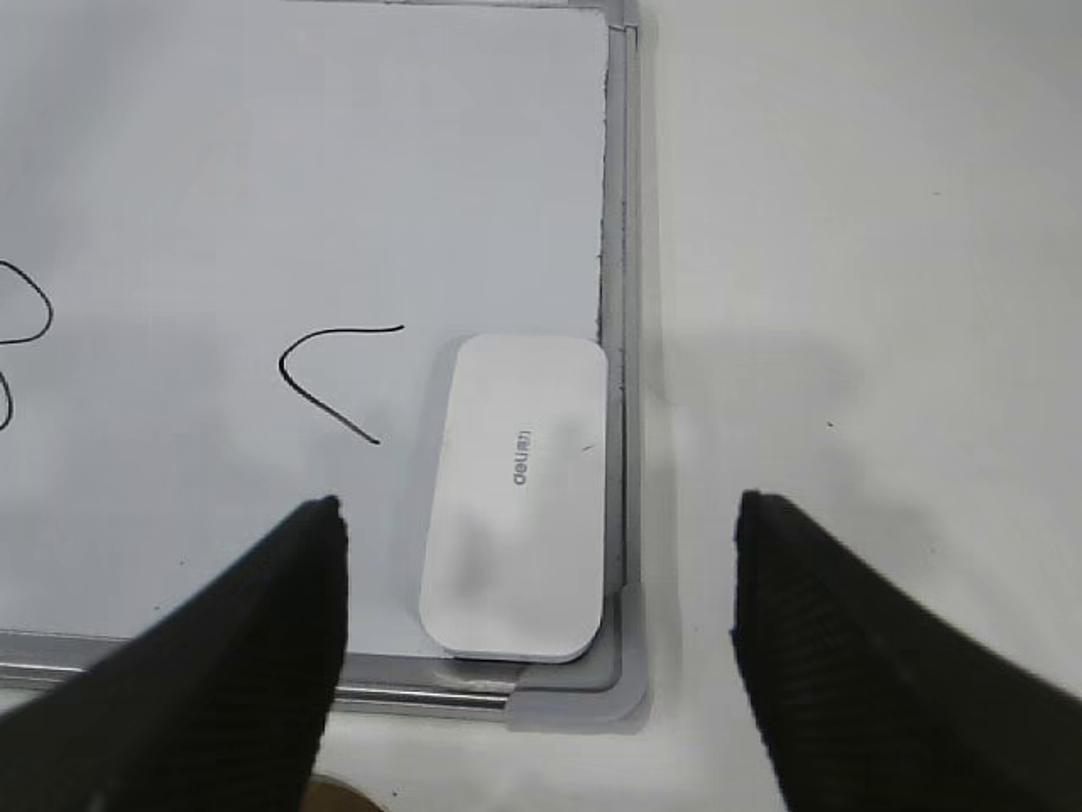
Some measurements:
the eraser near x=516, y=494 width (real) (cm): 6.2
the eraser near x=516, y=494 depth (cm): 29.8
